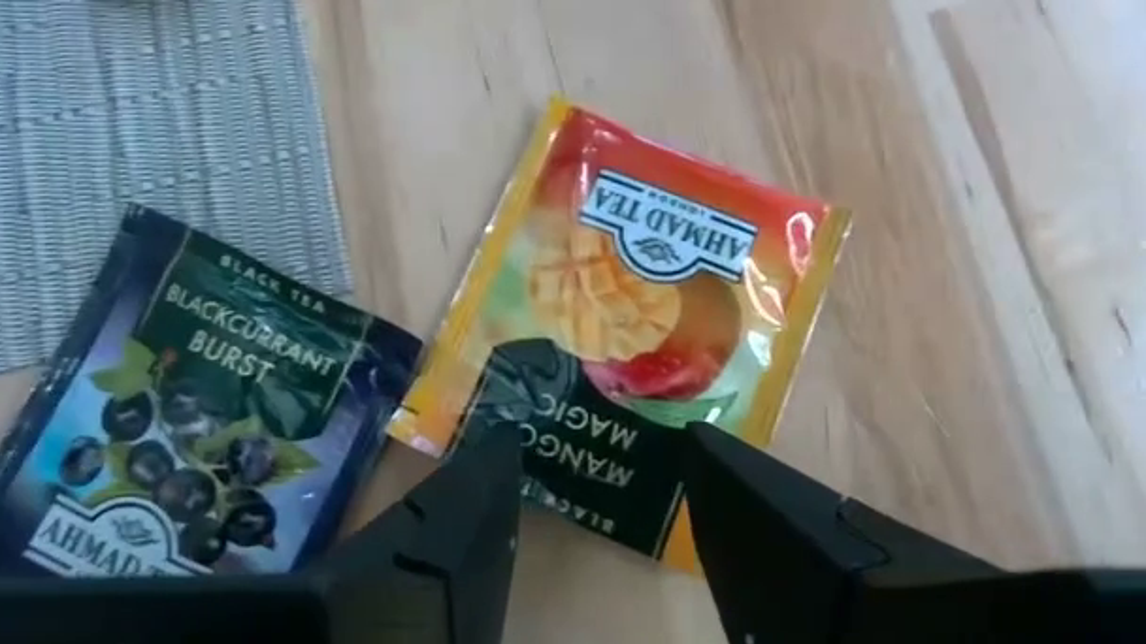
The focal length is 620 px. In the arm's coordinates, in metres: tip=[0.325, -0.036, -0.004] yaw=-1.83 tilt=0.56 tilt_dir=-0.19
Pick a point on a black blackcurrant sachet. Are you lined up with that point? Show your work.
Black blackcurrant sachet: pixel (187, 424)
Spot straight below the gripper: (610, 445)
Error right in the image ≈ -0.081 m
Error up in the image ≈ 0.003 m
Image right, in the arm's axes = (cos(yaw), sin(yaw)) = (cos(-1.83), sin(-1.83)) = (-0.256, -0.967)
Image up, in the arm's axes = (-sin(yaw), cos(yaw)) = (0.967, -0.256)
Move = error right × image right + error up × image up = -0.081 × (-0.256, -0.967) + 0.003 × (0.967, -0.256) = (0.024, 0.078) m
New position = tip + move = (0.325, -0.036) + (0.024, 0.078) = (0.349, 0.042) m
Length of the move = √(0.024² + 0.078²) = 0.082 m
Lined up (within 0.02 m)? 0.082 ≥ 0.02, so no
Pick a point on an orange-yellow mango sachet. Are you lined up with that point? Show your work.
Orange-yellow mango sachet: pixel (638, 339)
Spot straight below the gripper: (610, 445)
Error right in the image ≈ 0.005 m
Error up in the image ≈ 0.020 m
Image right, in the arm's axes = (cos(yaw), sin(yaw)) = (cos(-1.83), sin(-1.83)) = (-0.256, -0.967)
Image up, in the arm's axes = (-sin(yaw), cos(yaw)) = (0.967, -0.256)
Move = error right × image right + error up × image up = 0.005 × (-0.256, -0.967) + 0.020 × (0.967, -0.256) = (0.018, -0.010) m
New position = tip + move = (0.325, -0.036) + (0.018, -0.010) = (0.343, -0.046) m
Length of the move = √(0.018² + (-0.010)²) = 0.021 m
Lined up (within 0.02 m)? 0.021 ≥ 0.02, so no
